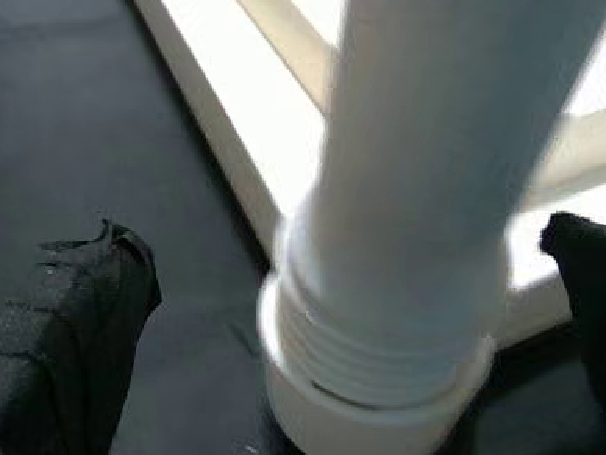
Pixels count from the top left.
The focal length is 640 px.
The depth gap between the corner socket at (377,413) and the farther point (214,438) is 31 mm.
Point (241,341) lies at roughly 173 mm from the camera.
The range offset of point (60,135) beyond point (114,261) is 155 mm.
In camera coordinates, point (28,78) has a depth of 269 mm.
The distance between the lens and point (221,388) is 163 mm.
